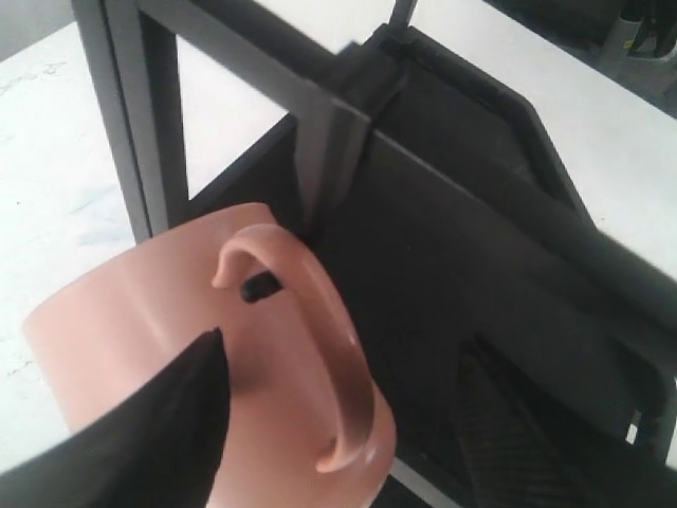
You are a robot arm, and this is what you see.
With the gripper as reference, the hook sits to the left.
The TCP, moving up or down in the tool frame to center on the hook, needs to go 1.9 cm up.
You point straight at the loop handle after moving 0.2 cm to the left and 0.8 cm up.
